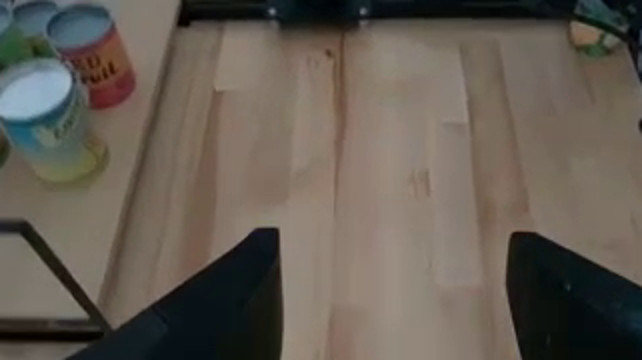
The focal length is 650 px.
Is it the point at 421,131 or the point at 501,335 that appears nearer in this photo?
the point at 501,335

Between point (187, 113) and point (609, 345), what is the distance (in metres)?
0.666

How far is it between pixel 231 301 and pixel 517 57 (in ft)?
2.355

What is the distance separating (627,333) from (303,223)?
55.2 cm

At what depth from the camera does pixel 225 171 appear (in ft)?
2.163

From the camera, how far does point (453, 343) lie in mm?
542

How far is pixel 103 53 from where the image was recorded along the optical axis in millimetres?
610

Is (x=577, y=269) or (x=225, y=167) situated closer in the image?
(x=577, y=269)

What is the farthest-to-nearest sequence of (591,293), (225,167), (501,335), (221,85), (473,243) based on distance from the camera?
(221,85) → (225,167) → (473,243) → (501,335) → (591,293)

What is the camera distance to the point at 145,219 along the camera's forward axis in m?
0.629

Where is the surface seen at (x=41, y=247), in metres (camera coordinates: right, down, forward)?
(-0.182, 0.043, 0.431)

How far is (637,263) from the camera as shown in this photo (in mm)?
575

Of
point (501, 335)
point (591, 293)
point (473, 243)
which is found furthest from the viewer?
point (473, 243)

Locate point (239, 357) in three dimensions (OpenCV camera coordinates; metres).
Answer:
(-0.009, 0.020, 0.075)

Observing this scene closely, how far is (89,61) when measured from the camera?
60.4 cm

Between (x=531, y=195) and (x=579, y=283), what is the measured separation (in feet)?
1.861

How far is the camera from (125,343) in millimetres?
68

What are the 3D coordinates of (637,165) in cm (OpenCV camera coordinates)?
(31.9, -1.5, 63.9)

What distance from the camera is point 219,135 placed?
68.9cm

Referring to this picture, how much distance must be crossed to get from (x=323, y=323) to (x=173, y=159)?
0.781ft

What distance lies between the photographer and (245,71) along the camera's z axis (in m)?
0.743

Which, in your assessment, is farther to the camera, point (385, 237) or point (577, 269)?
point (385, 237)
